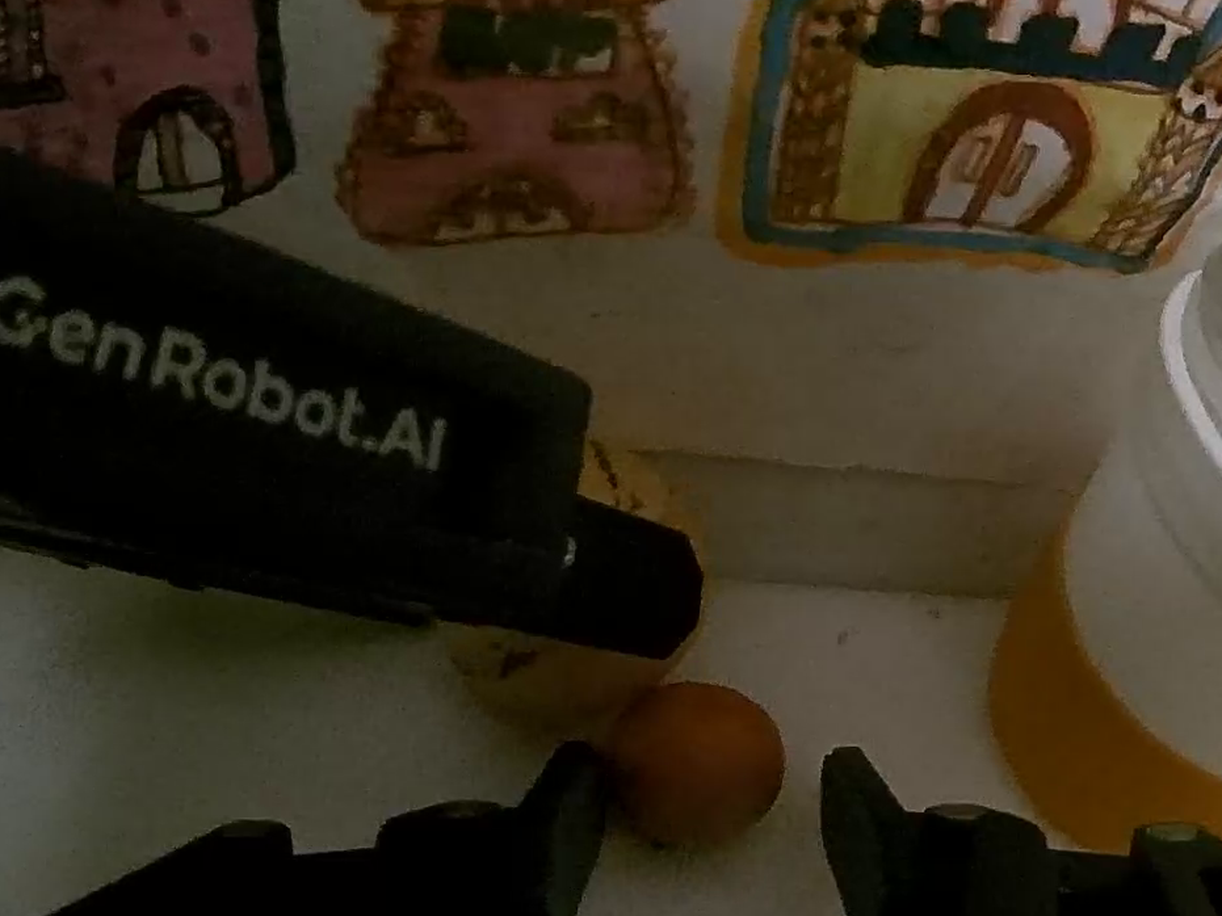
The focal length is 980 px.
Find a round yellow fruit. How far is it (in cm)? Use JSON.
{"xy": [555, 679], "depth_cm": 15.8}
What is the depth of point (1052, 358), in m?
0.168
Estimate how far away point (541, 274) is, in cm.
14.4
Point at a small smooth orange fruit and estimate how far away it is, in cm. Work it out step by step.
Location: (701, 761)
Endpoints: (661, 683), (730, 842)
Span in pixels = √((730 - 661)² + (842 - 683)²) = 173 px
True span ≈ 2.9 cm
Distance = focal length · true span / span in pixels = 980 · 2.9 / 173 = 16.4 cm
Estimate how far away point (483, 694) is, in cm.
16.7
